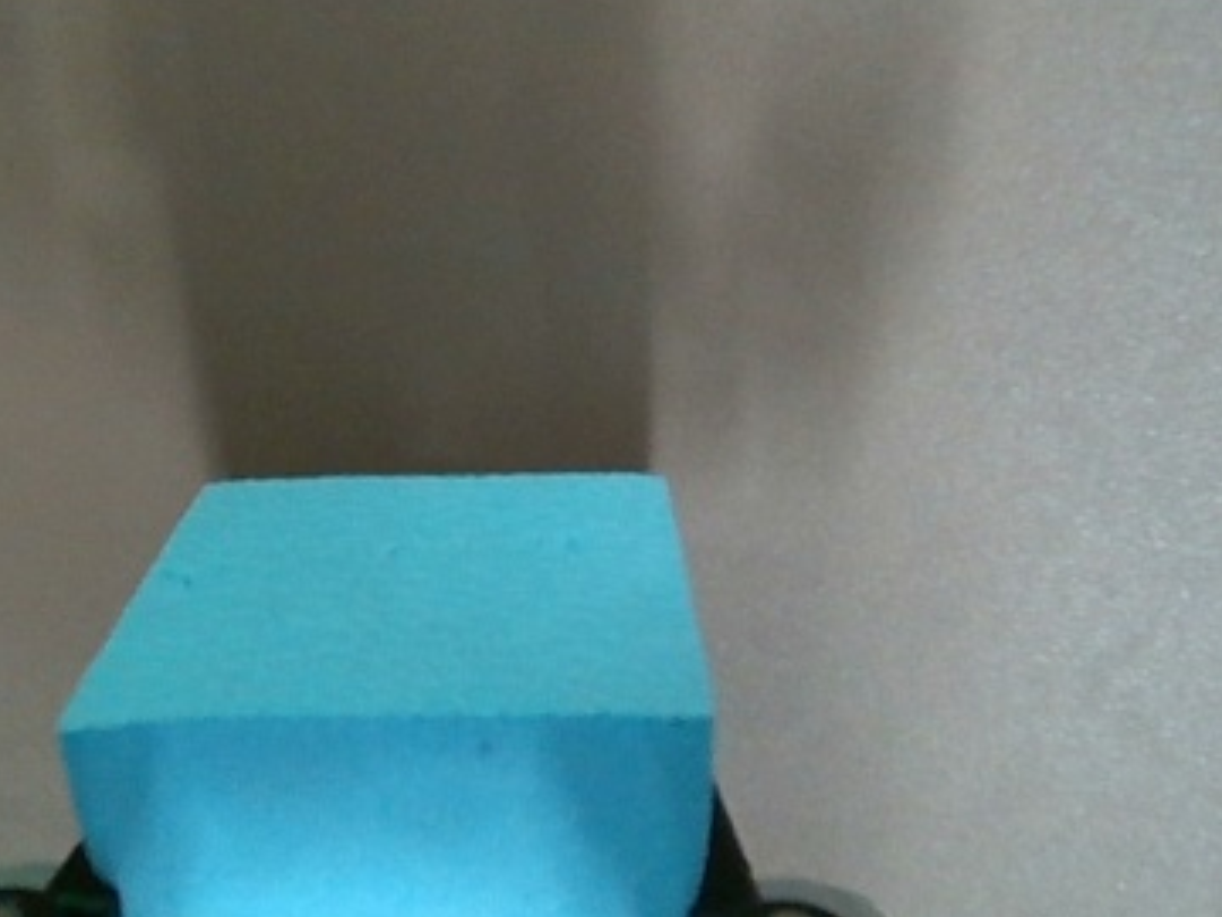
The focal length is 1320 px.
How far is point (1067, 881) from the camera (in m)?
0.190
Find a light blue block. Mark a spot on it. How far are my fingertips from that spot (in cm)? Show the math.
Where the fingertips would meet: pixel (430, 848), depth ≈ 16.4 cm
Light blue block: pixel (392, 718), depth ≈ 11.4 cm
Forward = object depth − fingertip depth = 11.4 − 16.4 = -5.0 cm
Right of the fingertips ≈ 0.0 cm
Down from the fingertips ≈ -3.0 cm
Distance = √(forward² + right² + down²) = √((-5.0)² + 0.0² + (-3.0)²) = 5.8 cm
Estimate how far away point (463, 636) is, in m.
0.126
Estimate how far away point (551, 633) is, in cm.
12.6
